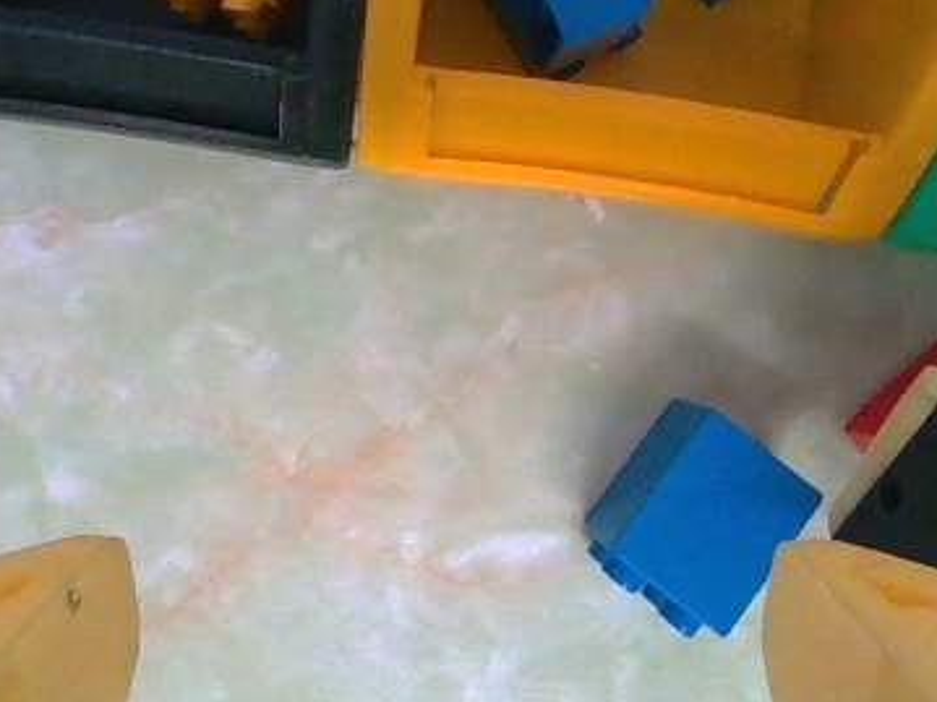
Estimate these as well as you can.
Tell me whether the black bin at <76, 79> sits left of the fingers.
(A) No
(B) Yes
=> (B) Yes
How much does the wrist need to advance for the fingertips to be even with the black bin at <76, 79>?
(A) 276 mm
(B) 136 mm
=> (B) 136 mm
